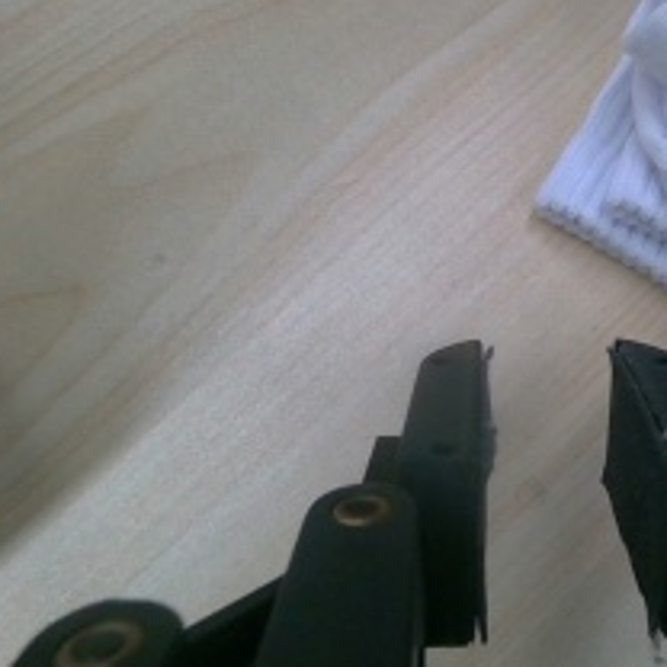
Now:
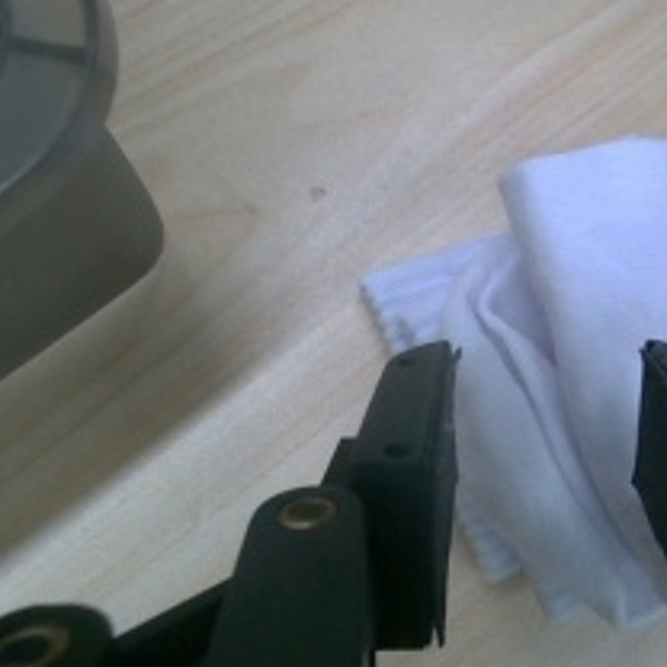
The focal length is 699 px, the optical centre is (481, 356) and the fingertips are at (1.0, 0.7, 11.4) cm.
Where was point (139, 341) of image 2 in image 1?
out of view
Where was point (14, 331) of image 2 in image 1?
out of view
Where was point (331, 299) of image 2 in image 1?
[183, 380]
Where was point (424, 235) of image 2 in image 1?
[285, 299]
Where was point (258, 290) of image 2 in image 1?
[90, 380]
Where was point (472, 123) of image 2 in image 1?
[337, 160]
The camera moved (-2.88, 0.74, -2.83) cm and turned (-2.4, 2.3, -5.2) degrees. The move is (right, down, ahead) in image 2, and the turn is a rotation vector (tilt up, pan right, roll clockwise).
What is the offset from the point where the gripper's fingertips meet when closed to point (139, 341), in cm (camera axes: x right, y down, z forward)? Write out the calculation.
Match in image 1: out of view, so can't triangulate
Depth by eye ≈ 14.7 cm
Right of the camera = (x - centre x) · depth / focal length = (139 - 481) · 14.7 / 699 = -7.2 cm
Down from the camera = (y - centre y) · depth / focal length = (341 - 356) · 14.7 / 699 = -0.3 cm
Offset = (right, down, depth) - fingertips = (-7.2, -0.3, 14.7) - (1.0, 0.7, 11.4) = (-8.2, -1.0, 3.3) cm
Is that point where the fingertips would close? no
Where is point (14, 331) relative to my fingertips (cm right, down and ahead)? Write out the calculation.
Match in image 1: out of view, so can't triangulate
Depth by eye ≈ 12.4 cm
Right of the camera = (x - centre x) · depth / focal length = (14 - 481) · 12.4 / 699 = -8.3 cm
Down from the camera = (y - centre y) · depth / focal length = (331 - 356) · 12.4 / 699 = -0.4 cm
Offset = (right, down, depth) - fingertips = (-8.3, -0.4, 12.4) - (1.0, 0.7, 11.4) = (-9.3, -1.1, 1.0) cm
Is that point where the fingertips would close? no
